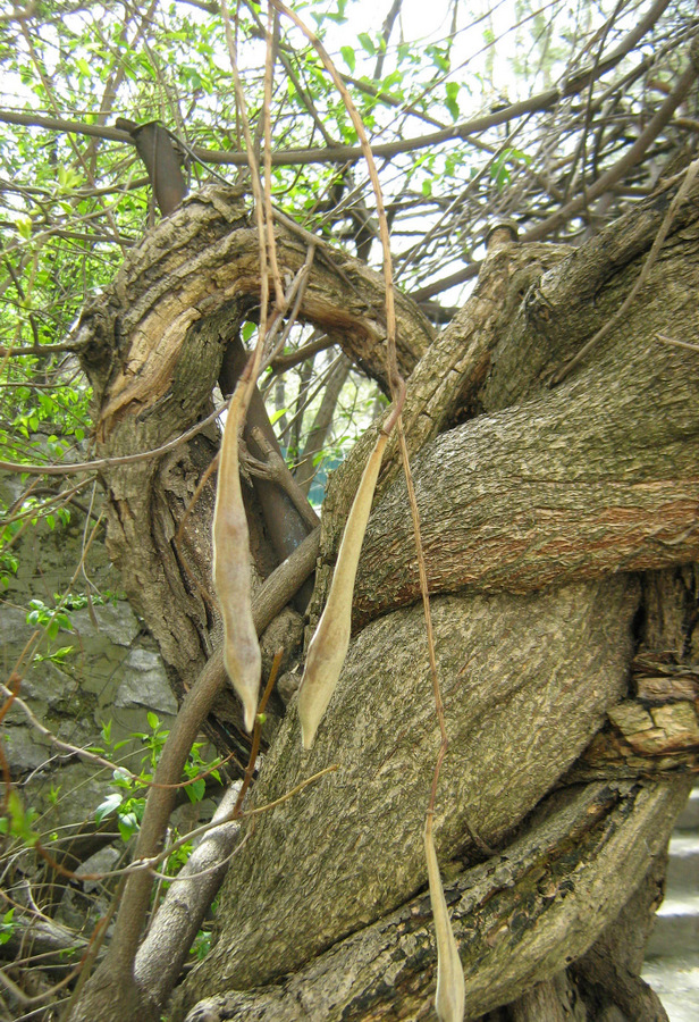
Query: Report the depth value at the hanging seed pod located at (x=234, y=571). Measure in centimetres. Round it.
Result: I'd say 37 cm.
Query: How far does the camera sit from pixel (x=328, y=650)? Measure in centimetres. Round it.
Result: It's roughly 40 cm from the lens.
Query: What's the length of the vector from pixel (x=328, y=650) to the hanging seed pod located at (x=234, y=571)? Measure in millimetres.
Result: About 58 mm apart.
